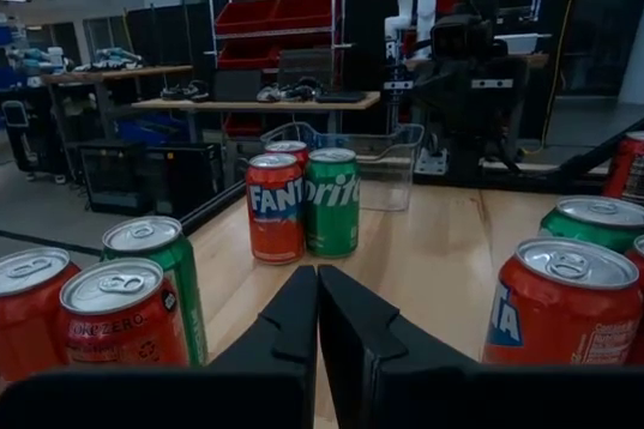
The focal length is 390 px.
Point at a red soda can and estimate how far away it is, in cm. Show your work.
Pixel: (272, 177)
Endpoints: (274, 153), (276, 262)
Size in pixels = sqrt((276 - 274)**2 + (262 - 153)**2) = 109 px
Real size ~ 12.5 cm
Distance from the camera = focal length * real size / size in pixels = 390 * 12.5 / 109 = 44.7 cm
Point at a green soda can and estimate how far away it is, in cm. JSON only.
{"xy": [606, 221], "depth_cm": 25.2}
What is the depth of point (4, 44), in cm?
444.8
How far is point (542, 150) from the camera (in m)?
3.731
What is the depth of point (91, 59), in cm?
419.3
